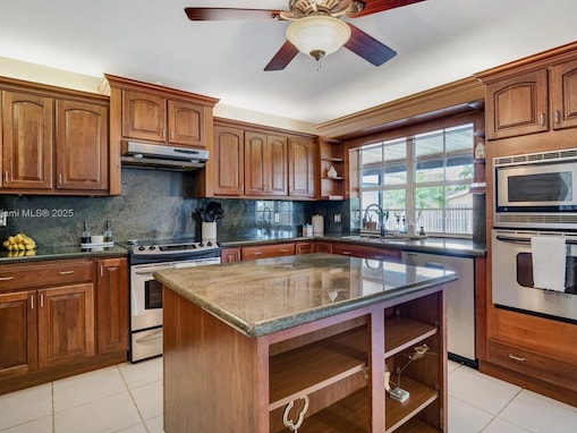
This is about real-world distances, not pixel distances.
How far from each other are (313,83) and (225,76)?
0.91m

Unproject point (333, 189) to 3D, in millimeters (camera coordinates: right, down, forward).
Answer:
(647, -380, 4691)

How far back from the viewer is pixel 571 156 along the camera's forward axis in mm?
2112

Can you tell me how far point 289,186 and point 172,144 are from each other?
1.58 meters

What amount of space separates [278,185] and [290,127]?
106 centimetres

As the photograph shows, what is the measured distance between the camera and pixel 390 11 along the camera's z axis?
2.14m

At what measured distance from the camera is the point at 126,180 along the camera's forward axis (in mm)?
3407

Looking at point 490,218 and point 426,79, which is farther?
point 426,79

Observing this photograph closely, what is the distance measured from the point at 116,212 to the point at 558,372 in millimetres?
3853

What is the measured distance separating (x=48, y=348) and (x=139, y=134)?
1.90 m

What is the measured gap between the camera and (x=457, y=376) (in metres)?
2.53

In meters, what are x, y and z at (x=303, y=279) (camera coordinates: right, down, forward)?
(0.07, 0.29, 1.52)

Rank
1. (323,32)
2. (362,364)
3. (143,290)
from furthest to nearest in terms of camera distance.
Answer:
(143,290) > (323,32) > (362,364)

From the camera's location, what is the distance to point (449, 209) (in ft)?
11.6

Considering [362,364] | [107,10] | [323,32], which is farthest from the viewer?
[107,10]

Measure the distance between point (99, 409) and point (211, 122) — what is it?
2653 mm

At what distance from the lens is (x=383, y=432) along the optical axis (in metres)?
1.32

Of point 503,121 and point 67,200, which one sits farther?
point 67,200

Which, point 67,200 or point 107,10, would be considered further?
point 67,200

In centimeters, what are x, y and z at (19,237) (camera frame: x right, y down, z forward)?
(-220, 17, 272)

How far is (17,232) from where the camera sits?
2883mm

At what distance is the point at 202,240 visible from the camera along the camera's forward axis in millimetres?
3594

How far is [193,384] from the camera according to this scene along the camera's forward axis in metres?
1.36
